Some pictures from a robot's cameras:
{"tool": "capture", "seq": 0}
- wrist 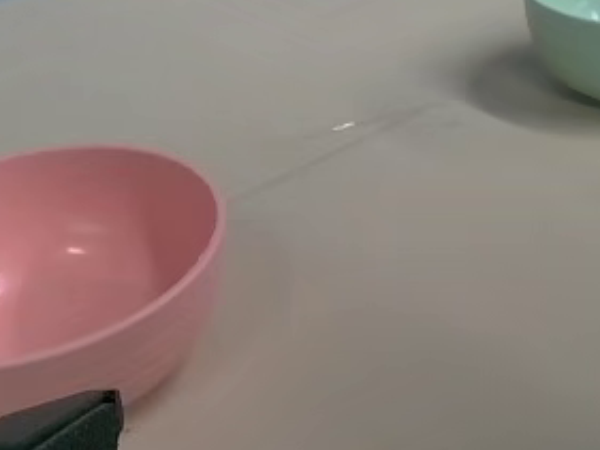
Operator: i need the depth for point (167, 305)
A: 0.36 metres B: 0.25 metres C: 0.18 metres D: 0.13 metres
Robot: B
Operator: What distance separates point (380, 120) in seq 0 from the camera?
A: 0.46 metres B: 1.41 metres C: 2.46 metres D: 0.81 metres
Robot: A
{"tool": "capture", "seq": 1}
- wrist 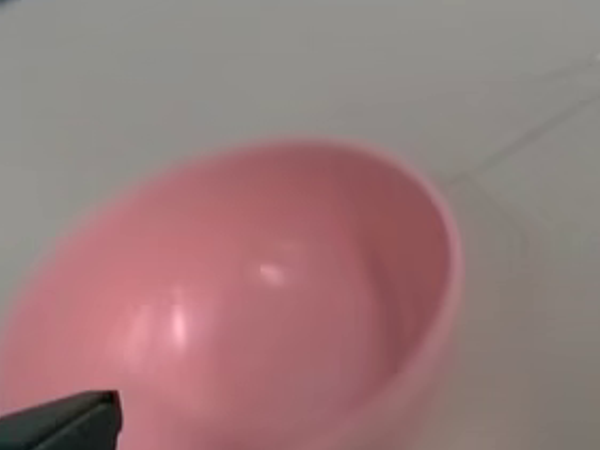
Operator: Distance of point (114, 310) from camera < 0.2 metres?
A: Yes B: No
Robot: B
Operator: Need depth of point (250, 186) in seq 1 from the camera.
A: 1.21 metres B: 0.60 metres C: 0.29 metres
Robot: C
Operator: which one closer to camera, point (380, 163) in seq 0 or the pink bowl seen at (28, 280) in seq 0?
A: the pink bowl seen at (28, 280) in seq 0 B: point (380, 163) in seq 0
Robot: A
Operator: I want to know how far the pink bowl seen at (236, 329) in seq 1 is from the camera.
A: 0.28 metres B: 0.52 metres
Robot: A
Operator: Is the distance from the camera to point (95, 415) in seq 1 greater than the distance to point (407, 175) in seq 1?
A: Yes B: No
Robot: B
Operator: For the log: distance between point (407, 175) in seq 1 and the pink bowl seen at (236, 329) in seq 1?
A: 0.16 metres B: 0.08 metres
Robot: B
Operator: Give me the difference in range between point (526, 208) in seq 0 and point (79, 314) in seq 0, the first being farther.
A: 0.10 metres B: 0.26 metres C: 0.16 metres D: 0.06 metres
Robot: D
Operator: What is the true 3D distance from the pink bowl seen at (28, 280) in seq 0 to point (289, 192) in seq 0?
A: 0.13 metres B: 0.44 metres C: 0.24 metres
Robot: A
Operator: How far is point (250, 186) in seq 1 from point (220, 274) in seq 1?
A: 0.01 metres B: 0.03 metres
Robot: B
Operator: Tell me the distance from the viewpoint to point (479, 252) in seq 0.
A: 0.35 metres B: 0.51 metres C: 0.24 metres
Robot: A
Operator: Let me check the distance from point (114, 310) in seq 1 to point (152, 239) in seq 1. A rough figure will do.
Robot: 0.03 metres
